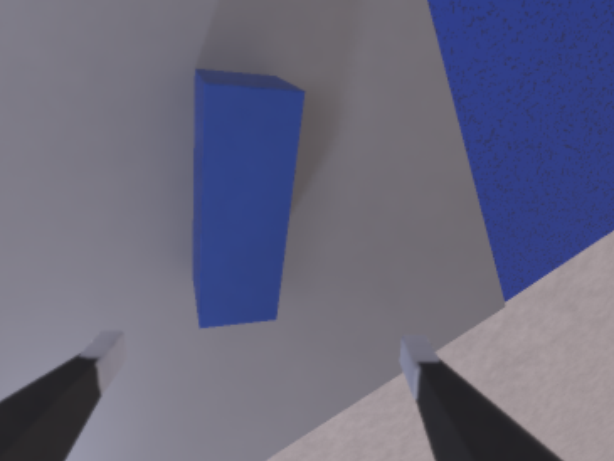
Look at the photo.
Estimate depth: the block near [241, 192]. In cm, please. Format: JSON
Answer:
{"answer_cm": 16.7}
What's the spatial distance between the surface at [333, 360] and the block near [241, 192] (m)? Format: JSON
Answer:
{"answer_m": 0.192}
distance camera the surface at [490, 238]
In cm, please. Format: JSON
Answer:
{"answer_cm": 30.3}
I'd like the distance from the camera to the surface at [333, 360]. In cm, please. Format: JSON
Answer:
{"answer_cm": 31.1}
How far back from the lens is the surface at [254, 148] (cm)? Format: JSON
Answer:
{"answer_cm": 16.0}
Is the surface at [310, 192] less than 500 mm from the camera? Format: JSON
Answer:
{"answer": true}
